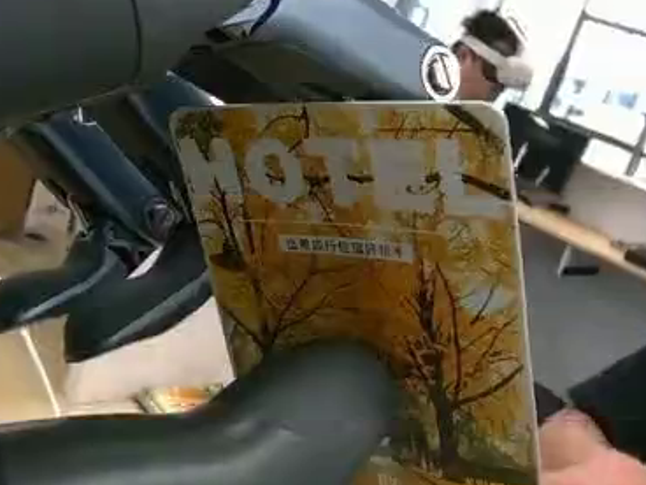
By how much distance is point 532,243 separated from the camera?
123.29 inches

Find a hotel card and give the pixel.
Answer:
(378, 313)

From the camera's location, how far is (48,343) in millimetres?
731

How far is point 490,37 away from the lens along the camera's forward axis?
2099 mm

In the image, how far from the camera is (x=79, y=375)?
640 mm

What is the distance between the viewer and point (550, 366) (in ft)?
10.169
